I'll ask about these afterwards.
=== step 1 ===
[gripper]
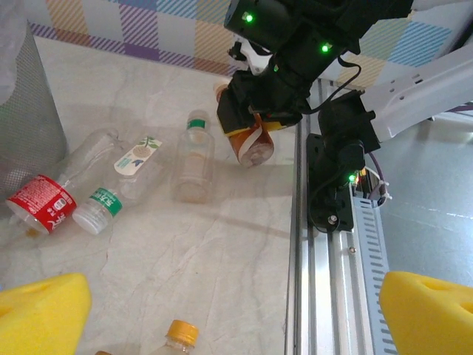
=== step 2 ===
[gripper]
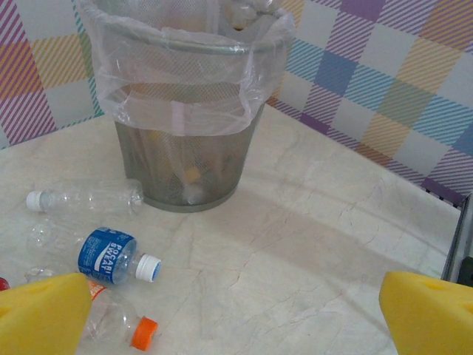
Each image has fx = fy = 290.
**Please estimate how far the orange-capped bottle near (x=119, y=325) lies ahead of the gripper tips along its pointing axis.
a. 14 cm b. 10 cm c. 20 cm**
a. 14 cm

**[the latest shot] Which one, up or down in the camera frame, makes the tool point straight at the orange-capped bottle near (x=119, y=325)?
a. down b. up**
a. down

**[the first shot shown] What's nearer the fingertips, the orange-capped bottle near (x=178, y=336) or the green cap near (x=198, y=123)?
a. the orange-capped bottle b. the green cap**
a. the orange-capped bottle

